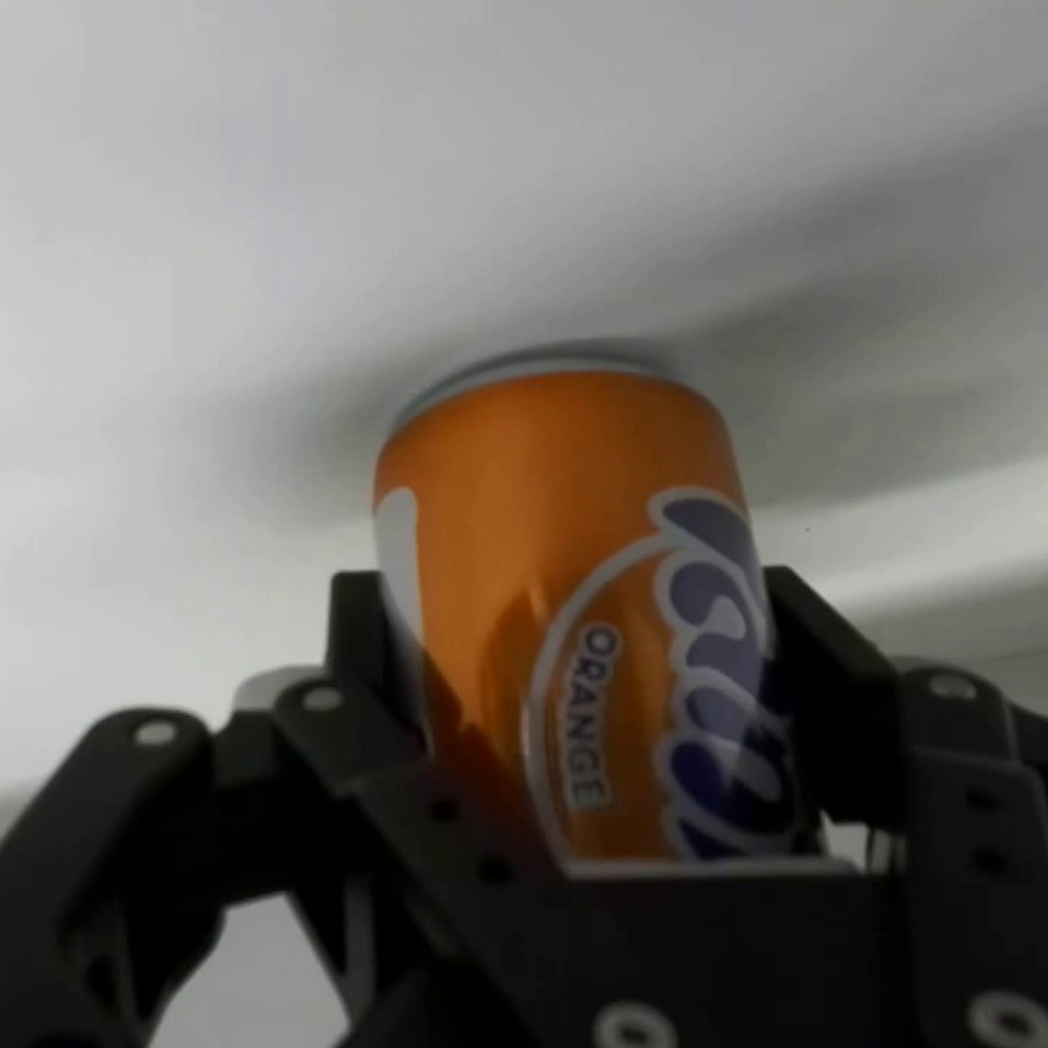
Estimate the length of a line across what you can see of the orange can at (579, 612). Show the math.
Real size ≈ 4.9 cm
Endpoints: (404, 634), (765, 590)
Apparent size = √((765 - 404)² + (634 - 590)²) = 364 px
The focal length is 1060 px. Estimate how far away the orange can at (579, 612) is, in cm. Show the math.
Distance = focal length · real size / apparent size = 1060 · 4.9 / 364 = 14.3 cm
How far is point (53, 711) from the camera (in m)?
0.261
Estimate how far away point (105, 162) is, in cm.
11.1
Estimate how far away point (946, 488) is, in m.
0.204
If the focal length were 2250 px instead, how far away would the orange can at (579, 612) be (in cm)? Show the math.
Distance = focal length · real size / apparent size = 2250 · 4.9 / 364 = 30.3 cm
